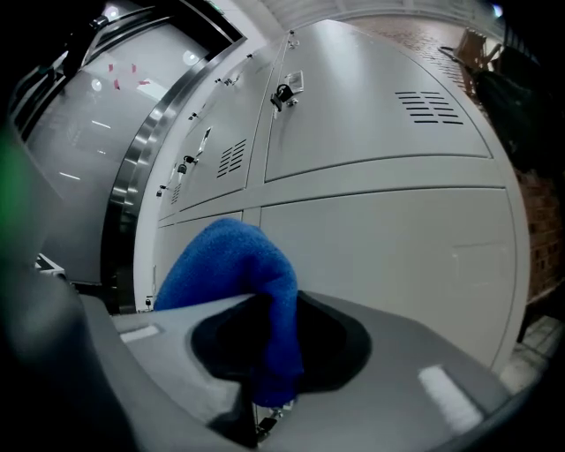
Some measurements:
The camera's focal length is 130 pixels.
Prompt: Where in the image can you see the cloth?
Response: (242, 283)

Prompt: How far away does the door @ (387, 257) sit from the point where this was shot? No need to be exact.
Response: 8 cm.

